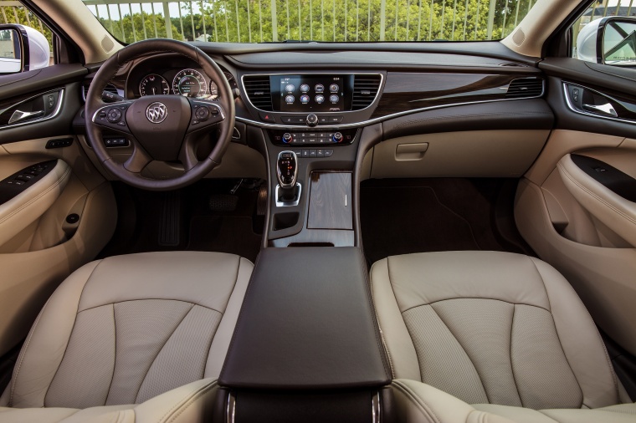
Would you say the center console @ x=312, y=150 is wider than 0.11m?
(A) Yes
(B) No
Answer:
(A) Yes
What distance is there between the chrome trim strip @ x=369, y=121 and the gear shift lever @ x=287, y=175?
(A) 0.19m
(B) 0.48m
(C) 0.12m
(D) 0.30m
Answer:
(D) 0.30m
Would you mind estimating how wide the steering wheel is?
(A) 0.16m
(B) 0.35m
Answer:
(B) 0.35m
What's the gear shift lever's width?
(A) 0.05m
(B) 0.10m
Answer:
(A) 0.05m
What is the true 3D distance from the steering wheel @ x=161, y=119 to the center console @ x=312, y=150?
(A) 0.13m
(B) 0.66m
(C) 0.39m
(D) 0.23m
Answer:
(C) 0.39m
